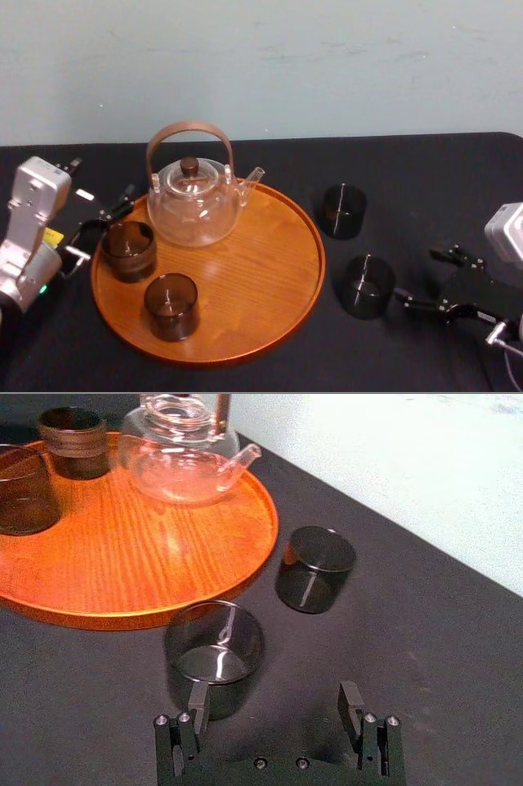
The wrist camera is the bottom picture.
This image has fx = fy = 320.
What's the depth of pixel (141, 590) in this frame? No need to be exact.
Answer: 0.29 m.
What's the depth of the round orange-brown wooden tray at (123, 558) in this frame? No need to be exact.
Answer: 0.31 m.
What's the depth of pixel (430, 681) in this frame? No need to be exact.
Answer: 0.28 m.
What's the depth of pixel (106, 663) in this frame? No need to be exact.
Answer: 0.24 m.
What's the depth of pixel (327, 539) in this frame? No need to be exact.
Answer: 0.32 m.
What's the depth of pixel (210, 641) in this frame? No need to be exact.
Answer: 0.26 m.
